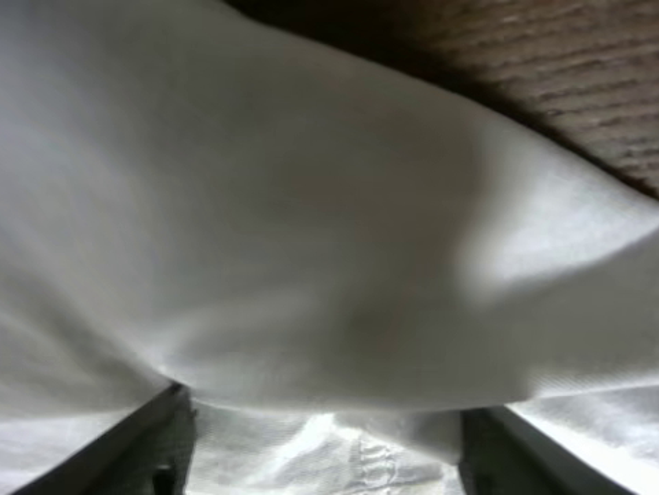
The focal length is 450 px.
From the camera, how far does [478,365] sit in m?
0.09

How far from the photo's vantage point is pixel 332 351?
0.09 m

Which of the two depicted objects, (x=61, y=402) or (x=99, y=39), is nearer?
(x=99, y=39)

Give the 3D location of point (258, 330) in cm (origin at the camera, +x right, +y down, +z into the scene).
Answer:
(-1.4, 1.6, 8.6)

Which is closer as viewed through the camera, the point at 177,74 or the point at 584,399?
the point at 177,74

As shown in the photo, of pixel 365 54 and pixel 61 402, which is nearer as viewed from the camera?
pixel 365 54

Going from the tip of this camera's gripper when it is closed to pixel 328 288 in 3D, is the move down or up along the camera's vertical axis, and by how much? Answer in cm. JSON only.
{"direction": "up", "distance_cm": 2.7}

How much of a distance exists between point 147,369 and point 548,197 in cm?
8.4

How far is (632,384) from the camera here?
0.286ft

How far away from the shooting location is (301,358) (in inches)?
3.43

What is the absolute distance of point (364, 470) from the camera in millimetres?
109

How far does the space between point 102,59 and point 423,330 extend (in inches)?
2.75

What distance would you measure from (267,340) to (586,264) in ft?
0.20

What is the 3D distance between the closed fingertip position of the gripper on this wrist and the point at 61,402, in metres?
0.06

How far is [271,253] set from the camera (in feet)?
0.26

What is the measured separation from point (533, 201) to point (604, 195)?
12 millimetres

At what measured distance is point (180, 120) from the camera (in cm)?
6.8

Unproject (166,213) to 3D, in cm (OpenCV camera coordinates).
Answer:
(-2.7, -0.6, 7.5)

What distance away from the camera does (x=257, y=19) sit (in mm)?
63

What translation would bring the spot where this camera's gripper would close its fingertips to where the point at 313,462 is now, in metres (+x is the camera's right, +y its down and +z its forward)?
(-0.003, 0.018, 0.014)

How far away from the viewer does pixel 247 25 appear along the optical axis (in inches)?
2.46

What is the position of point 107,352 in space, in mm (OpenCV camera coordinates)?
(-46, 22, 92)

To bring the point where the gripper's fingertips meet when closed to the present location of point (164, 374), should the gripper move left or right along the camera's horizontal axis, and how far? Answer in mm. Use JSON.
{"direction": "left", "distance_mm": 34}

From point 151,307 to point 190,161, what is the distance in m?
0.03
